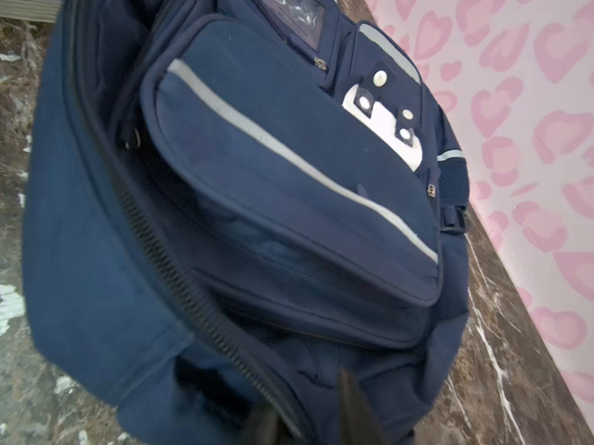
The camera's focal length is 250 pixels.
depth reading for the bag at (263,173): 5.6in
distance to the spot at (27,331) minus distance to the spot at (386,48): -5.5in
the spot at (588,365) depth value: 12.9in
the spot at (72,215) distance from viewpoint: 3.7in
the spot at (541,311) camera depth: 14.3in
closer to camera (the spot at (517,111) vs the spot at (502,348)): the spot at (502,348)
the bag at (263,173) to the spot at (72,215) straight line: 3.2in
